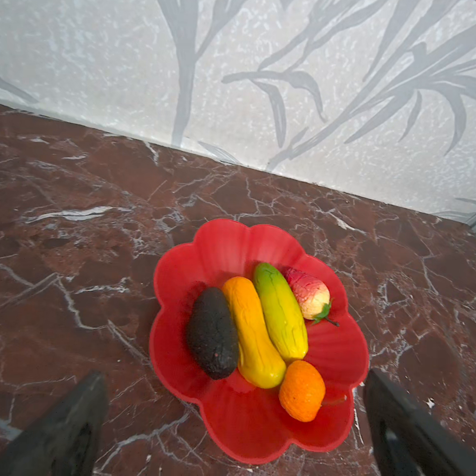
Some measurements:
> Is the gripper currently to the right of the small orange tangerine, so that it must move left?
nope
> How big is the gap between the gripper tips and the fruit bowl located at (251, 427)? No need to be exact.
207 millimeters
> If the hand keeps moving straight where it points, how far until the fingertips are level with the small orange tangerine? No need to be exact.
112 millimeters
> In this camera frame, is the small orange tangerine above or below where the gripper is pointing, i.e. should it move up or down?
down
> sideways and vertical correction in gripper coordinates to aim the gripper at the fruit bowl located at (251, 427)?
right 17 millimeters, down 185 millimeters
